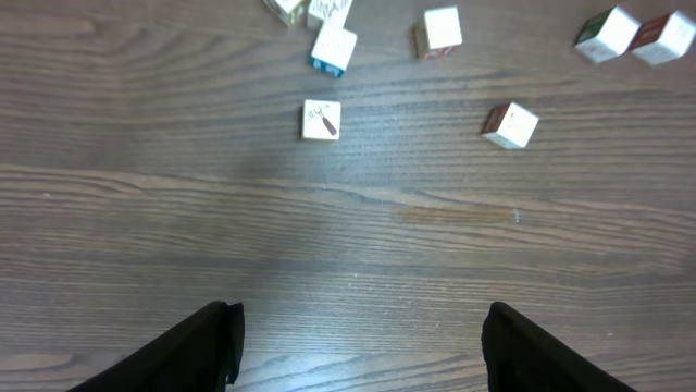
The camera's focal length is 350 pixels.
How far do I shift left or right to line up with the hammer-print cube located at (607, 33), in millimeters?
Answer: 234 mm to the right.
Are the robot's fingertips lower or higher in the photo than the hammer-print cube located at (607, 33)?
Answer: Lower.
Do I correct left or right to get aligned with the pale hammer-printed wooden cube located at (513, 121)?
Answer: Right.
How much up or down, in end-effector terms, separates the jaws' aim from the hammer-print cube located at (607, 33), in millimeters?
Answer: 66 mm up.
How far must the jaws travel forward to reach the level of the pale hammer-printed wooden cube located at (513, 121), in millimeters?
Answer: 239 mm.
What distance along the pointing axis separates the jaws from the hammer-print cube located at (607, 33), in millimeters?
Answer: 280 mm.
